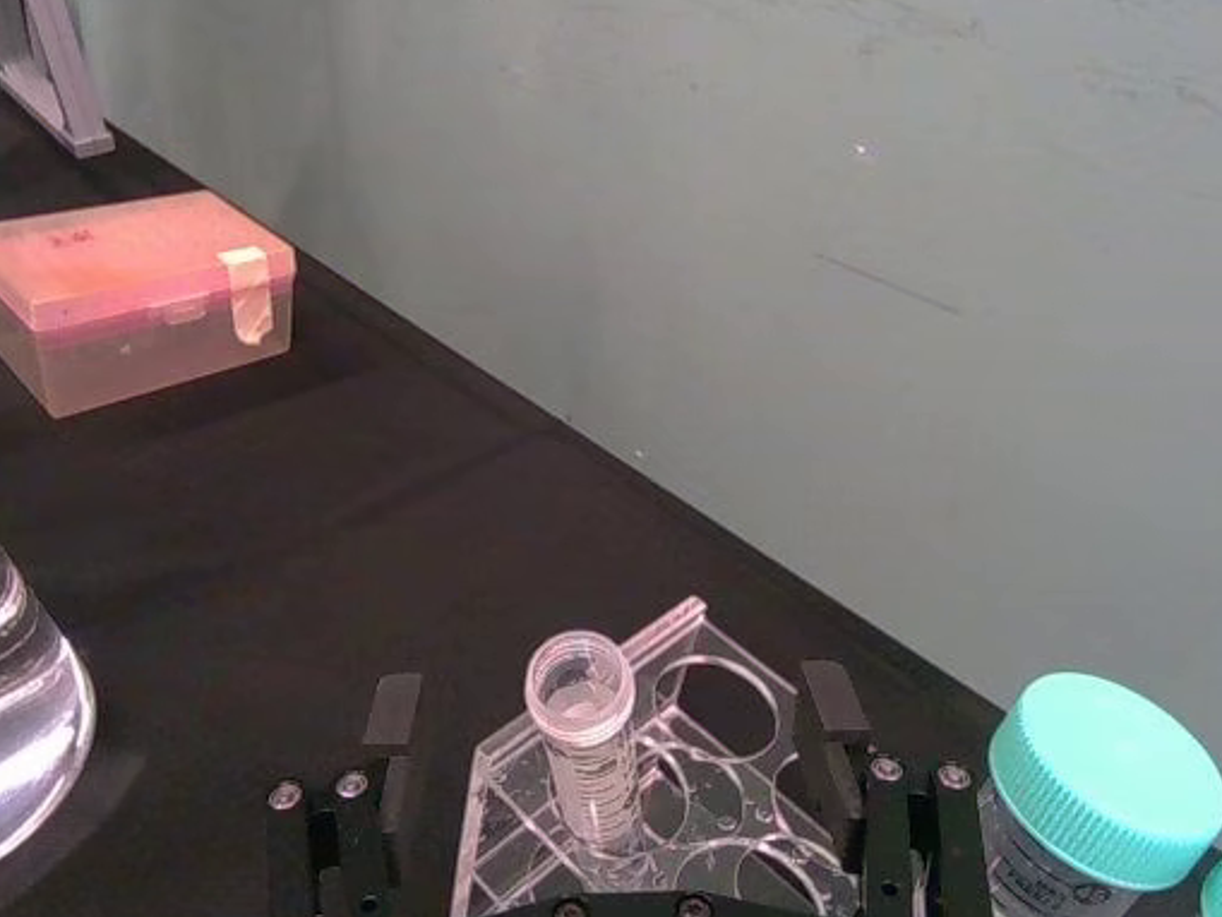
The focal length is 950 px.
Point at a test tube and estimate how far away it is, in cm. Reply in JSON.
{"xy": [582, 692], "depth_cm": 16.5}
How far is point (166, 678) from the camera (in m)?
0.292
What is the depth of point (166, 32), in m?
1.291
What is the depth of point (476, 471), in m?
0.404
